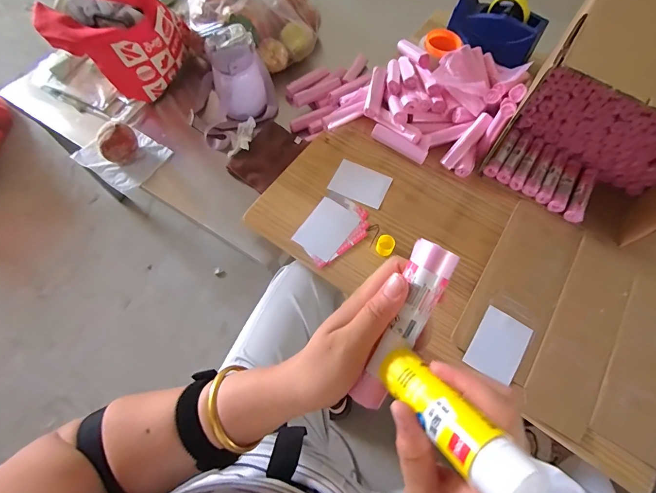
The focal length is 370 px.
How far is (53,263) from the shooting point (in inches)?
51.70

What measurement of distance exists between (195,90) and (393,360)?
0.898 meters

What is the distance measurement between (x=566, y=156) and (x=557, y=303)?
0.312m

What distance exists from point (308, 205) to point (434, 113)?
32.5 centimetres

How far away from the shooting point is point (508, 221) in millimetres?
689

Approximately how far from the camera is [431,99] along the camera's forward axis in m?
0.739

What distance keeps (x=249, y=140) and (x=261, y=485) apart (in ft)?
2.152

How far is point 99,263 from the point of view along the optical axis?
4.193ft

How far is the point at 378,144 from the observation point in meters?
0.765

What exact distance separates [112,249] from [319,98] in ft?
3.025

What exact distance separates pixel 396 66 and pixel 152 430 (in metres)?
0.788

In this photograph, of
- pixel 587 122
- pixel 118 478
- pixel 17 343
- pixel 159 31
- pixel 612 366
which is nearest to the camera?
pixel 118 478

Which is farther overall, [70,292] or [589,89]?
[70,292]

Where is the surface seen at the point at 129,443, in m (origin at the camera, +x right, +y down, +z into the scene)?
(-0.151, 0.150, 0.284)

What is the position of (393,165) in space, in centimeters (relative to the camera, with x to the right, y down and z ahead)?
(13.4, -16.5, 74.7)

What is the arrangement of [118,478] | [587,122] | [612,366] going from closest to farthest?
[118,478] < [612,366] < [587,122]

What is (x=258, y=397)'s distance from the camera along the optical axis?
258 mm

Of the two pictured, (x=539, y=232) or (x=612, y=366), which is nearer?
(x=612, y=366)

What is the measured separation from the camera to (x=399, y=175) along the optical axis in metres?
0.735

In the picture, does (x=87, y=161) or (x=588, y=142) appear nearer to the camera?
(x=588, y=142)

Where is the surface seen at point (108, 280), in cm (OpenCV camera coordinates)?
(-73.6, 11.4, 125.4)

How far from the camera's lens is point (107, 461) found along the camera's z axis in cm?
28.0

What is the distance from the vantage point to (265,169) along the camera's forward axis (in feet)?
2.635
